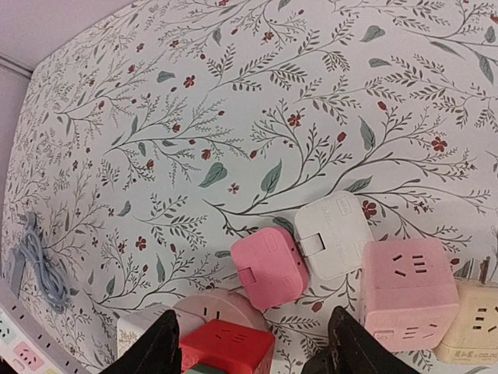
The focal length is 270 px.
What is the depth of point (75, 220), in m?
0.343
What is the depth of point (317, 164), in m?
0.231
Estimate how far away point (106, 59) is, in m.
0.382
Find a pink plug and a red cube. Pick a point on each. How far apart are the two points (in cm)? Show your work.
Pink plug: pixel (274, 276), depth ≈ 20.8 cm
Red cube: pixel (229, 347), depth ≈ 15.7 cm
Gap in the image plane ≈ 4.9 cm
Depth gap = 20.8 - 15.7 = 5.1 cm
Total distance = √(gap in the image plane² + depth gap²) = √(4.9² + 5.1²) = 7.1 cm
